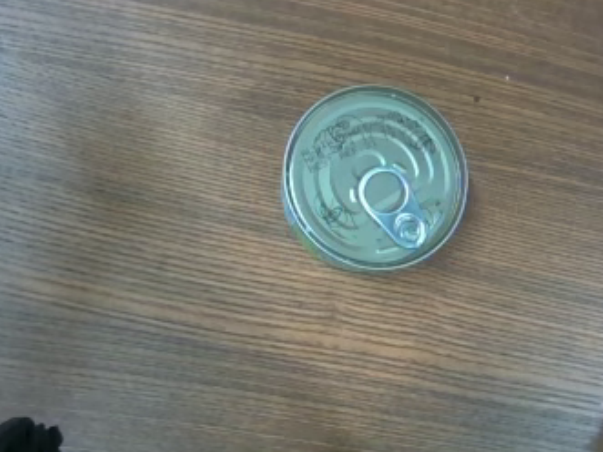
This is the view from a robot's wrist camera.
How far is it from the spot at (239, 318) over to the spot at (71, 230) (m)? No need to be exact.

0.08 m.

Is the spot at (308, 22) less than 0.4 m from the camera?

Yep.

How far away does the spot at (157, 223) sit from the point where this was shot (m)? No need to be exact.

0.26 m.

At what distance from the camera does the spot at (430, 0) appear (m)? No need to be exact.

0.28 m.

